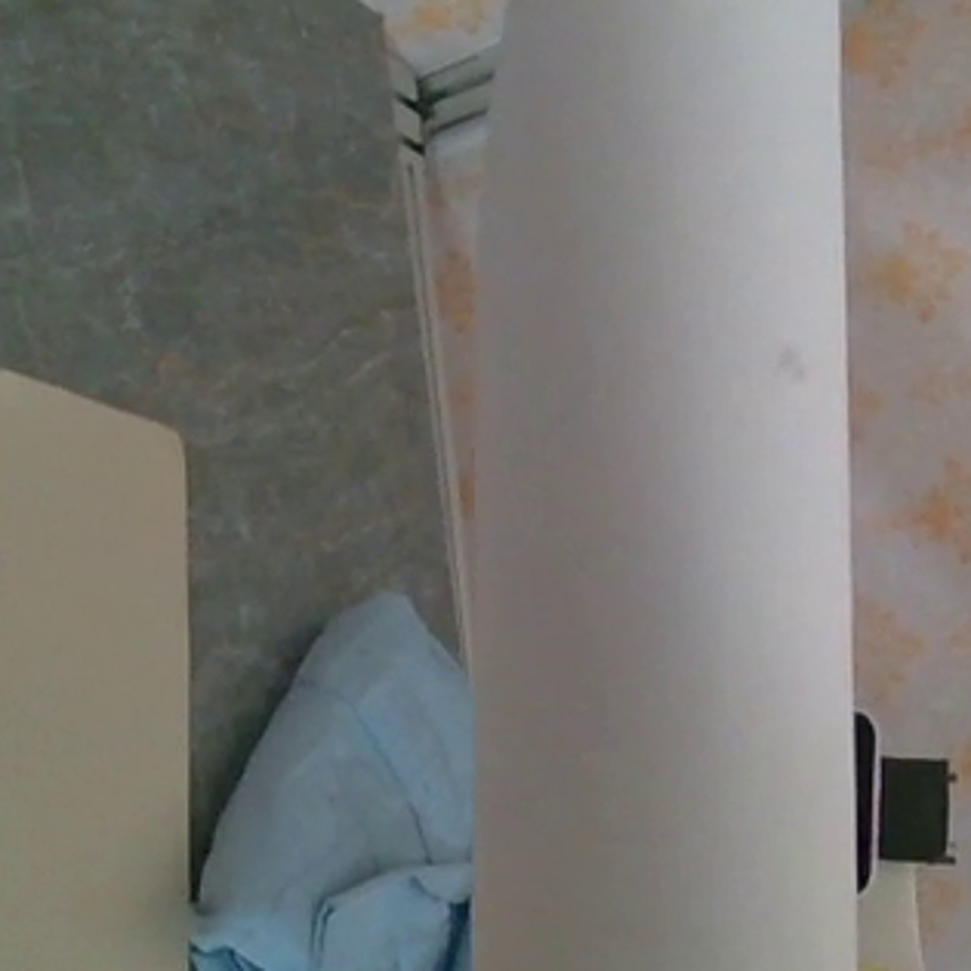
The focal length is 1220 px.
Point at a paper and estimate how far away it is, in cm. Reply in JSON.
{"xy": [661, 556], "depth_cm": 6.0}
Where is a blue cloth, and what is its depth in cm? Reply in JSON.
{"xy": [340, 864], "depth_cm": 51.5}
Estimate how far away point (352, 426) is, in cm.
65.2
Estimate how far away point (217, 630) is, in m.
0.54
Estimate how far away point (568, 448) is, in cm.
6.2
